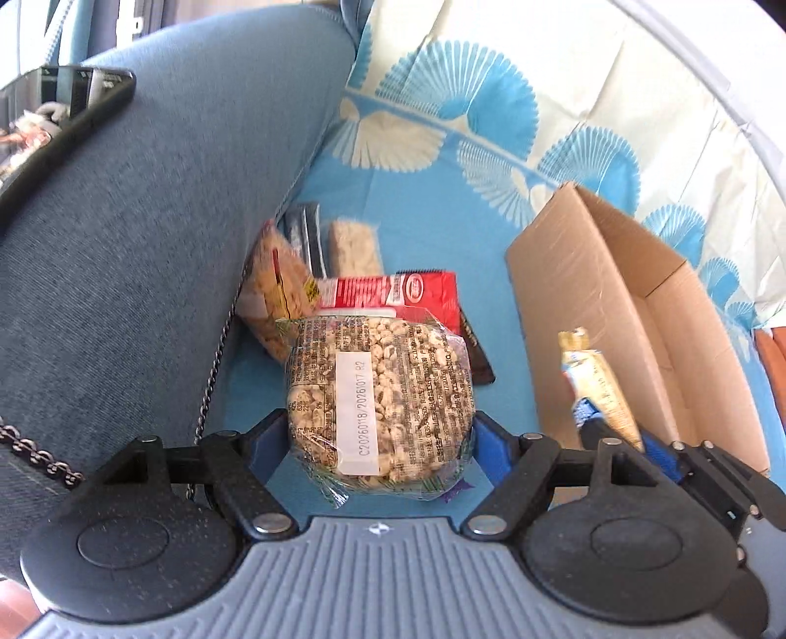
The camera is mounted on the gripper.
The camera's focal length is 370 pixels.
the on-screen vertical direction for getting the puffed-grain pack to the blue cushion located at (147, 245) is up
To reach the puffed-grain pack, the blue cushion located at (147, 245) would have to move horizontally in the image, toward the right.
